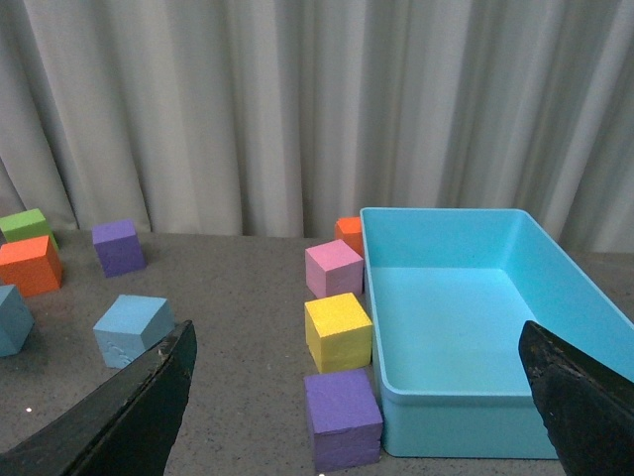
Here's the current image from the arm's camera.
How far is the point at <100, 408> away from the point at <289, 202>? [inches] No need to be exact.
25 inches

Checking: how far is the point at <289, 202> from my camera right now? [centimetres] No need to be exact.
68 centimetres

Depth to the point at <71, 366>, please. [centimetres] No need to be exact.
45 centimetres

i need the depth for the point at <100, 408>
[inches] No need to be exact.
3 inches

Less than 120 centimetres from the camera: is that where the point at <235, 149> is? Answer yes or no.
Yes

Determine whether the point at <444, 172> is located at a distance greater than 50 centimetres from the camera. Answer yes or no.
Yes

